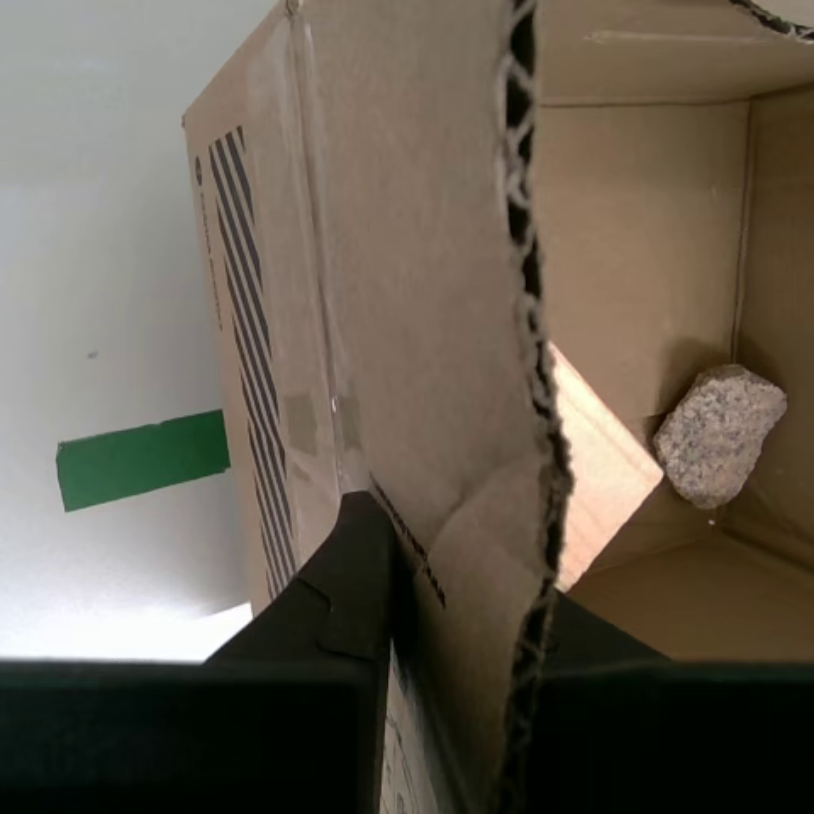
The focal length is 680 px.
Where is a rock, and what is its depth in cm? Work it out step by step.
Pixel: (709, 441)
Opposite edges: (678, 492), (753, 373)
Span in the image = sqrt((753 - 678)^2 + (492 - 373)^2) = 141 px
Actual span: about 6.1 cm
Distance = focal length * actual span / span in the image = 680 * 6.1 / 141 = 29.4 cm
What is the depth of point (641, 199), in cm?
27.0
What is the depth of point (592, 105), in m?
0.249
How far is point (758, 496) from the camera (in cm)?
31.5
